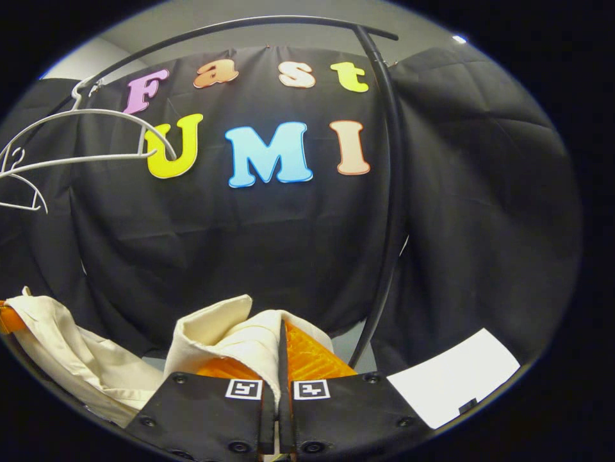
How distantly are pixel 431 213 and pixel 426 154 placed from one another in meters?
0.308

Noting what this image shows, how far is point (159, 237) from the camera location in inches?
28.28

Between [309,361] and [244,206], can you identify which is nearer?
[309,361]

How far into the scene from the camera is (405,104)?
79.0 cm

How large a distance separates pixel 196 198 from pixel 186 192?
0.059 meters

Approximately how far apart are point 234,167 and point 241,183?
0.084 meters

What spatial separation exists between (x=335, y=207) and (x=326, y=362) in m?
0.879

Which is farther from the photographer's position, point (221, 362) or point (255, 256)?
point (255, 256)

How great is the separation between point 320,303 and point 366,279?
0.302m

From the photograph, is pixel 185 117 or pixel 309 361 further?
pixel 185 117

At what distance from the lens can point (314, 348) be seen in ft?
0.324

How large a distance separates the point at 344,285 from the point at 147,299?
1.060 metres

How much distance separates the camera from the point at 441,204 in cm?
76.2

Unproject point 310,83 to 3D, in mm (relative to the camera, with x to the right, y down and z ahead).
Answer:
(53, -824, 764)

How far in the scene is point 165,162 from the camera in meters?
0.673

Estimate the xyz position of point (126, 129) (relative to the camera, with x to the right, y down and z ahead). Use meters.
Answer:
(-0.851, -0.591, 0.574)

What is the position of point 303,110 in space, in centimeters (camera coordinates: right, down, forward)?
(0.8, -62.8, 78.8)

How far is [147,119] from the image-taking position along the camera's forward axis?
0.597m

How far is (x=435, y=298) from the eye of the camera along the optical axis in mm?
782

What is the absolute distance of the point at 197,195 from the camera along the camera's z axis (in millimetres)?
746

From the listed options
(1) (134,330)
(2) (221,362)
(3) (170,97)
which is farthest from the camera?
(1) (134,330)

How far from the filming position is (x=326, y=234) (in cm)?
94.8

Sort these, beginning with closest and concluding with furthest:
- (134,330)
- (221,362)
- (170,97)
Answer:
(221,362)
(170,97)
(134,330)
